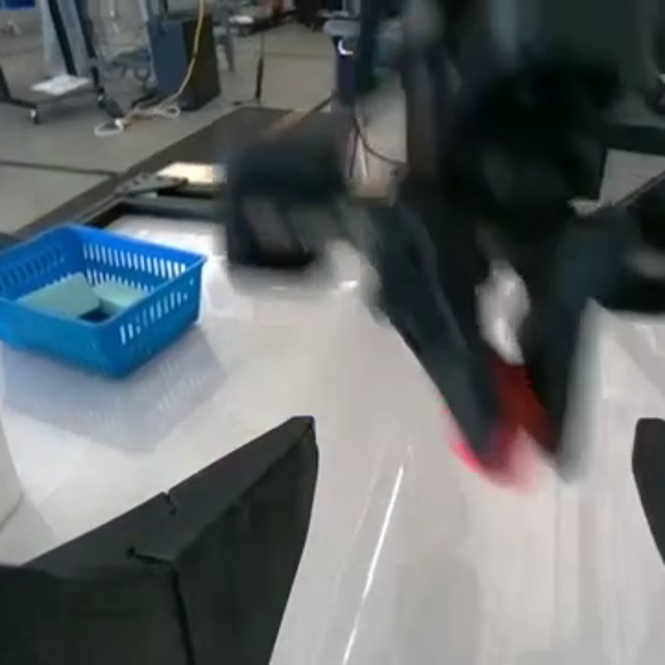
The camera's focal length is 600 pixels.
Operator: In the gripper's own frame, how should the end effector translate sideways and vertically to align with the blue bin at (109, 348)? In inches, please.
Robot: 9.1 inches to the left; 3.6 inches down
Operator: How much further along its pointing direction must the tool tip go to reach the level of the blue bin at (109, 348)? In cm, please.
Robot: 28.9 centimeters
